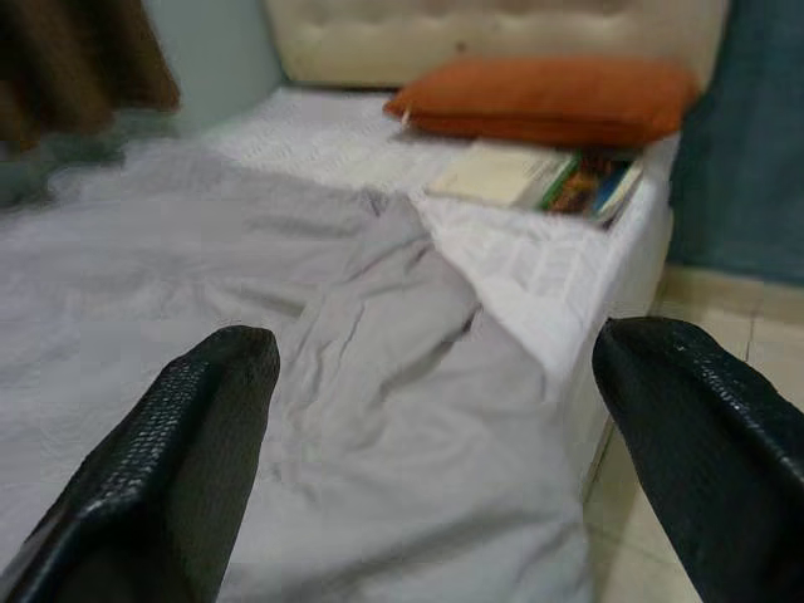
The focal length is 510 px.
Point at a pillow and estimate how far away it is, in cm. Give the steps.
Position in the image: (518, 112)
Edge pixels: (541, 58), (541, 142)
Span in the image = 142 - 58 = 84 px
True span ≈ 14.3 cm
Distance = focal length * true span / span in the image = 510 * 14.3 / 84 = 86.8 cm
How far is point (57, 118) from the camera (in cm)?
84.3
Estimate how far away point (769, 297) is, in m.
1.070
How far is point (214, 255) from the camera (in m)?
0.649
